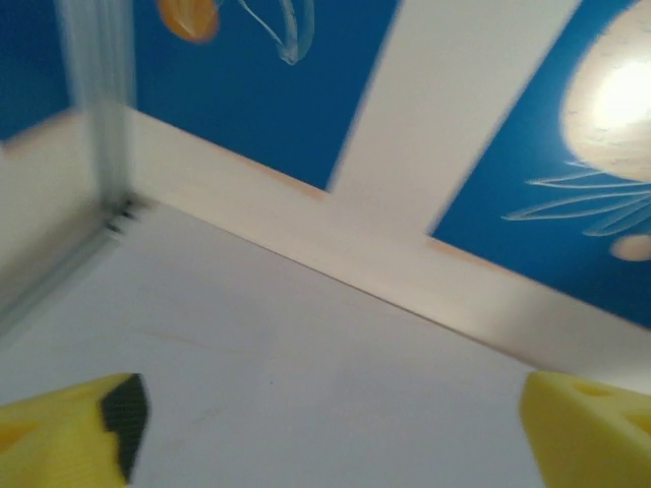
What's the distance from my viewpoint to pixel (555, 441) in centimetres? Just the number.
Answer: 8.1
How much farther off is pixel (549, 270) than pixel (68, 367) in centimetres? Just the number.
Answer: 7.8
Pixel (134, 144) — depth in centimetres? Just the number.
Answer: 49.7
